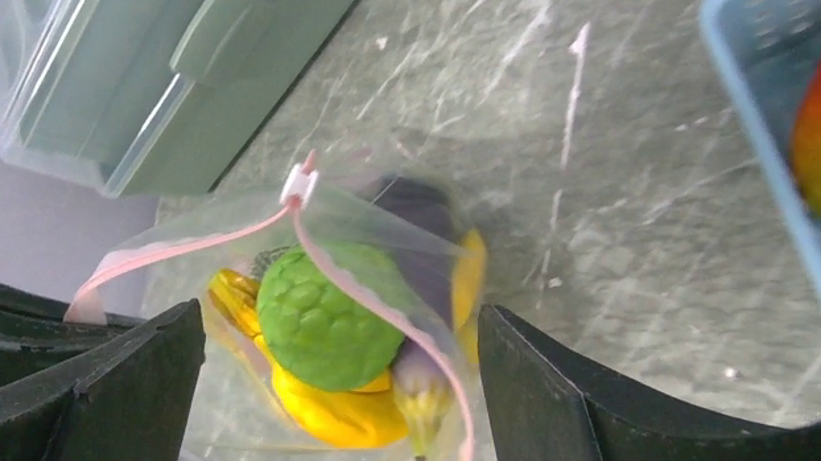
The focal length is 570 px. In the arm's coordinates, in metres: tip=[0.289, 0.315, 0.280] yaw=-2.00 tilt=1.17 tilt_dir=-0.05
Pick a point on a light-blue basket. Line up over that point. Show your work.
Light-blue basket: at (774, 9)
Going straight down, the gripper lands at: (644, 327)
Error right in the picture ≈ 0.085 m
Error up in the picture ≈ 0.151 m
Picture right, in the arm's axes = (cos(yaw), sin(yaw)) = (cos(-2.00), sin(-2.00)) = (-0.416, -0.909)
Picture up, in the arm's axes = (-sin(yaw), cos(yaw)) = (0.909, -0.416)
Move = error right · picture right + error up · picture up = 0.085 · (-0.416, -0.909) + 0.151 · (0.909, -0.416) = (0.102, -0.140) m
New position = tip + move = (0.289, 0.315) + (0.102, -0.140) = (0.391, 0.175) m
Distance to move = √(0.102² + (-0.140)²) = 0.173 m
Lined up before moving (within 0.02 m)? 0.173 ≥ 0.02, so no
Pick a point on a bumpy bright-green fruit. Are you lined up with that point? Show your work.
Bumpy bright-green fruit: at (334, 342)
Going straight down, the gripper lands at: (644, 327)
Error right in the picture ≈ -0.080 m
Error up in the picture ≈ -0.008 m
Picture right, in the arm's axes = (cos(yaw), sin(yaw)) = (cos(-2.00), sin(-2.00)) = (-0.416, -0.909)
Picture up, in the arm's axes = (-sin(yaw), cos(yaw)) = (0.909, -0.416)
Move = error right · picture right + error up · picture up = -0.080 · (-0.416, -0.909) + (-0.008) · (0.909, -0.416) = (0.026, 0.076) m
New position = tip + move = (0.289, 0.315) + (0.026, 0.076) = (0.315, 0.391) m
Distance to move = √(0.026² + 0.076²) = 0.080 m
Lined up (within 0.02 m)? 0.080 ≥ 0.02, so no
